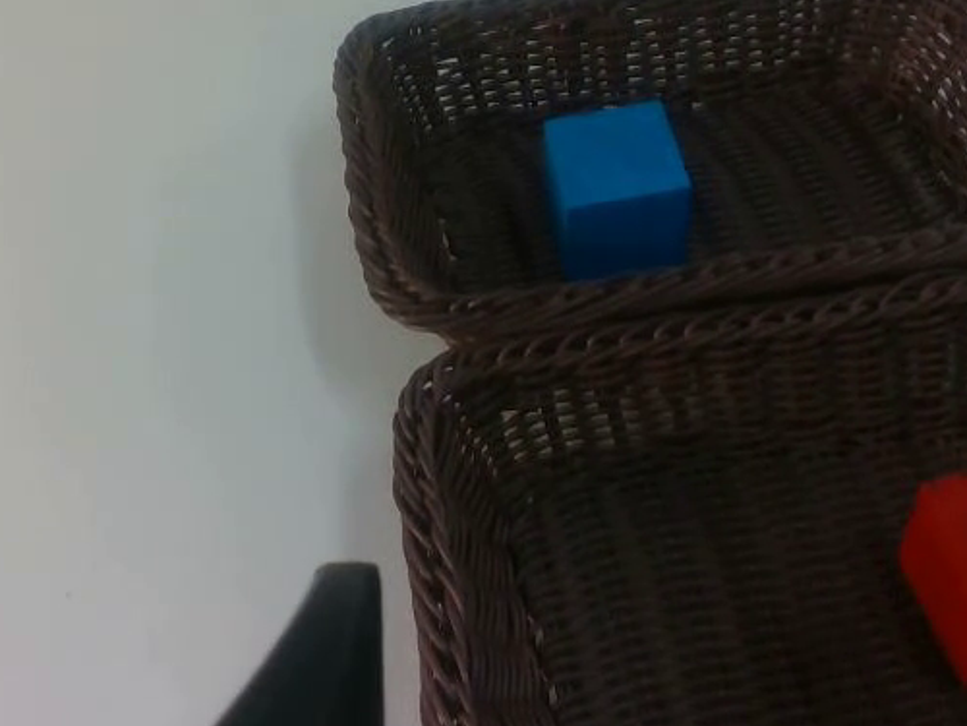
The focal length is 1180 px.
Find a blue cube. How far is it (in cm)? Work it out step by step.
Pixel: (619, 182)
Opposite edges: (552, 202), (688, 179)
Span in pixels = √((688 - 552)² + (202 - 179)²) = 138 px
Physical span ≈ 5.2 cm
Depth = focal length × physical span / span in pixels = 1180 × 5.2 / 138 = 44.5 cm
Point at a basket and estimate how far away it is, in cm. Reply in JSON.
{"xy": [838, 82], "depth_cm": 56.6}
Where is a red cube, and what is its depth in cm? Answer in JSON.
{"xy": [962, 550], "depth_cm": 36.2}
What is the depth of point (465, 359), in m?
0.42
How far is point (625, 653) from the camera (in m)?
0.40
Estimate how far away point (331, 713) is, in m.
0.09
